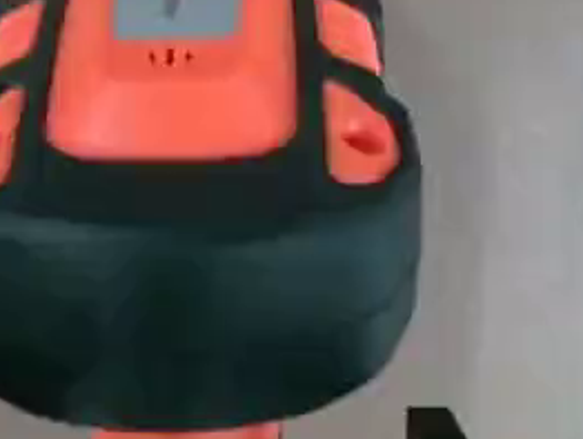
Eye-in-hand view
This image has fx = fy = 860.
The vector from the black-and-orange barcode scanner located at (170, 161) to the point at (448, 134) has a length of 3.7 in.
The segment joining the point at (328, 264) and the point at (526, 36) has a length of 3.9 in.
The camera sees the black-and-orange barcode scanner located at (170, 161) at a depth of 4.3 in.
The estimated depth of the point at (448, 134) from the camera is 7.4 in.
